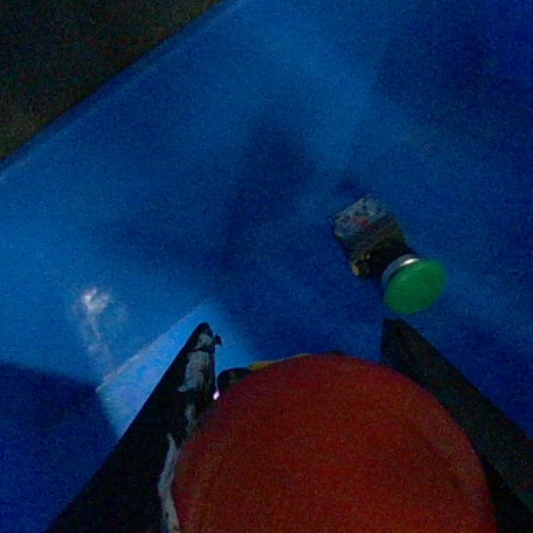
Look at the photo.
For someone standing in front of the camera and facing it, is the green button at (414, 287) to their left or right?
left
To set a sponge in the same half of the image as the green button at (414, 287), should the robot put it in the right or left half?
right
